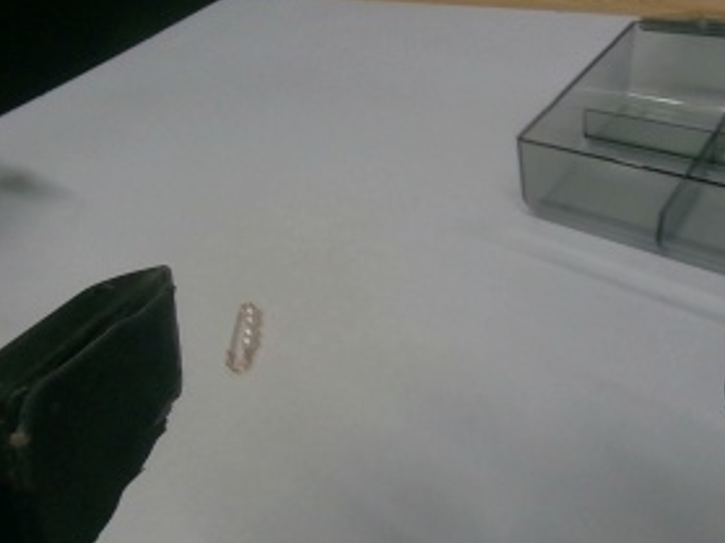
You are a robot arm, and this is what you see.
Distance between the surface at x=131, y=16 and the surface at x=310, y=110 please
14.5 inches

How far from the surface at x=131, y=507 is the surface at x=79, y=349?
6.5 inches

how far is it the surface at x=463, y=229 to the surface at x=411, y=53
8.4 inches

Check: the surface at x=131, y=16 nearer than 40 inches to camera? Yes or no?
yes

